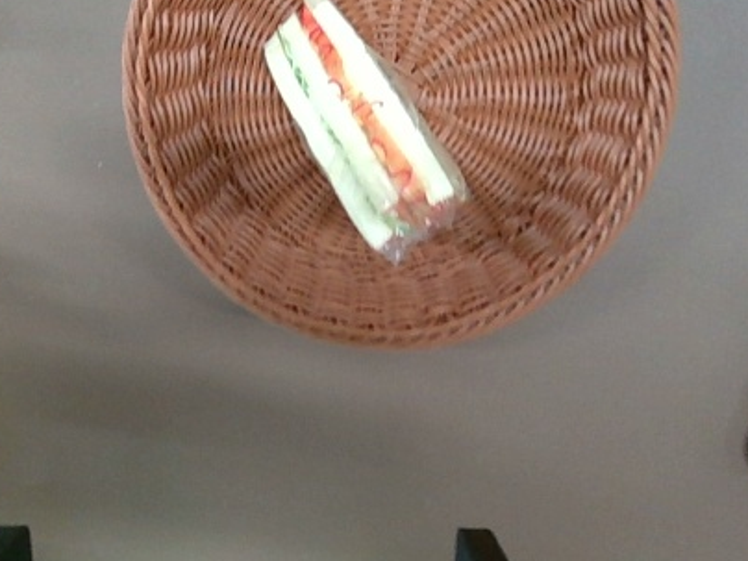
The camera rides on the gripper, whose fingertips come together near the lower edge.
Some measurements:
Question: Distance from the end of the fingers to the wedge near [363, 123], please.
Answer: 239 mm

